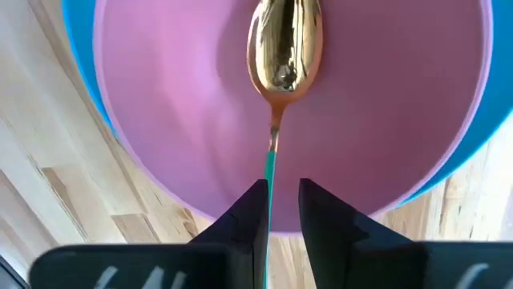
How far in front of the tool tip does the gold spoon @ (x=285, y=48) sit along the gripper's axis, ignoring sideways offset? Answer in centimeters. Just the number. 4.1
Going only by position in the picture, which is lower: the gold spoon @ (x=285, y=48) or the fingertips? the fingertips
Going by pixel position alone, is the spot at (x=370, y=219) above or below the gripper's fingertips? below
